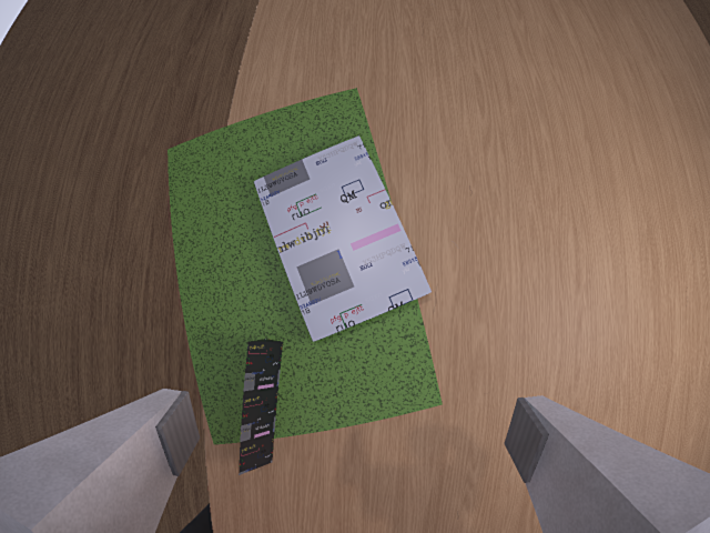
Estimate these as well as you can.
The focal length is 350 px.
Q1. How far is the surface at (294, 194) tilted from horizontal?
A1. around 0 degrees

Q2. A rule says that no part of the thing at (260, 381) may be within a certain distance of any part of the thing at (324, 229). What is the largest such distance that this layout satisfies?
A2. around 37 mm

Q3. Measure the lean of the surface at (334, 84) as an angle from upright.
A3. around 90 degrees

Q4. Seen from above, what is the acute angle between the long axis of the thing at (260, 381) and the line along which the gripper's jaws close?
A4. around 84 degrees

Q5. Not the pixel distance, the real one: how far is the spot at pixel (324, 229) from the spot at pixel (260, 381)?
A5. around 176 mm

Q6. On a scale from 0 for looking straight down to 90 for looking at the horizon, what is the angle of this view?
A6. around 9 degrees

